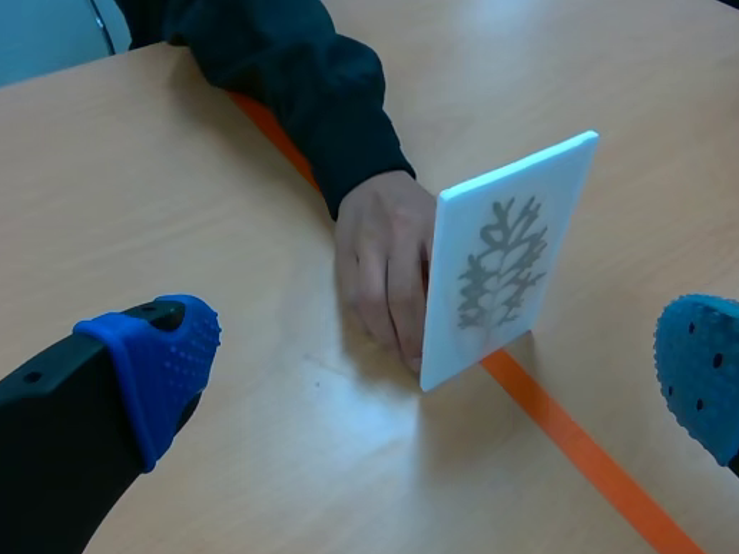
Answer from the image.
Distance, the spot at x=537, y=337 to the card at x=506, y=259?
The distance of the spot at x=537, y=337 from the card at x=506, y=259 is about 3.8 in.
How far away from the viewer does the card at x=506, y=259 sit?
From the viewpoint of this photo, the card at x=506, y=259 is 11.2 in away.
Depth of the spot at x=666, y=494 from the viewer?
From the lens, the spot at x=666, y=494 is about 11.5 in away.
At what distance from the camera does the spot at x=398, y=408 appear?
From where the picture was taken, the spot at x=398, y=408 is about 12.9 in away.
What is the depth value of the spot at x=66, y=274?
Measured from the camera, the spot at x=66, y=274 is 15.6 in away.
